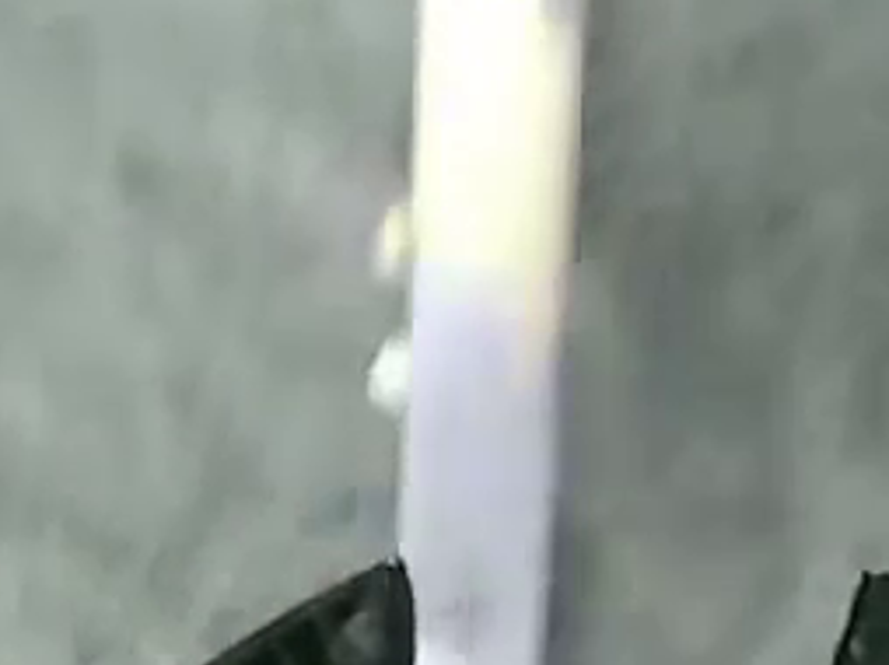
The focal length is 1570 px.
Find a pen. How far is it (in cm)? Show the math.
Location: (498, 61)
Opposite edges: (407, 311), (560, 322)
Size in the image = √((560 - 407)² + (322 - 311)²) = 153 px
Actual size ≈ 1.2 cm
Depth = focal length · actual size / size in the image = 1570 · 1.2 / 153 = 12.3 cm
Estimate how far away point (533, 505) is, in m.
0.131
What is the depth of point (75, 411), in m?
0.134
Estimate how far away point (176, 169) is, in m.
0.129
